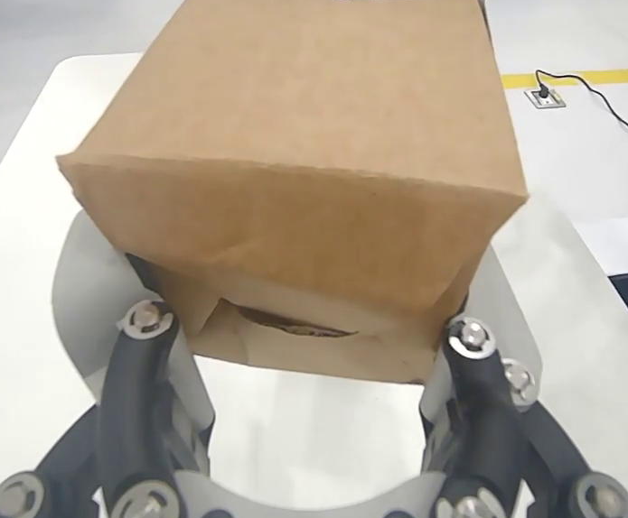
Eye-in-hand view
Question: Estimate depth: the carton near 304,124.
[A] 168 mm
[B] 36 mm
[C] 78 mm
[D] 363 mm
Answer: C

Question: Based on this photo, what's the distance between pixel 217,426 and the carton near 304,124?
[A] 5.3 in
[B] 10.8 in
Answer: B

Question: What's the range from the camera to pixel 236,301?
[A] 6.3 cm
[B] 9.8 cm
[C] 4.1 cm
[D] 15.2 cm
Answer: B

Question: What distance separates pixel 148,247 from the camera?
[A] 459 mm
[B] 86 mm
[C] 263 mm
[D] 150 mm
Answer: B

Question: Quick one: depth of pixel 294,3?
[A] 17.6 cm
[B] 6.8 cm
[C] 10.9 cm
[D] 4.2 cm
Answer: C

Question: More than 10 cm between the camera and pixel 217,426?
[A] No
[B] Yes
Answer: B

